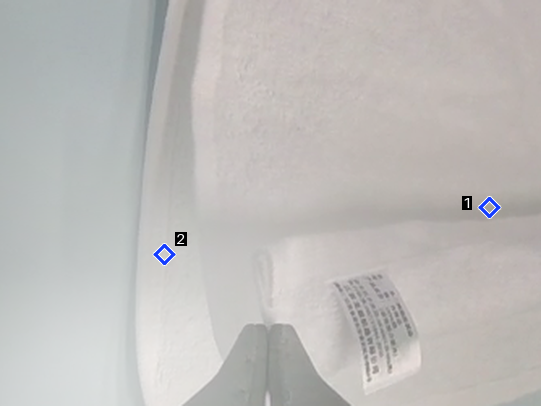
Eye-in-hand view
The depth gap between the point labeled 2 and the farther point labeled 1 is 12.0 centimeters.
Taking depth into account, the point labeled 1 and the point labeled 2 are 18.3 centimeters apart.
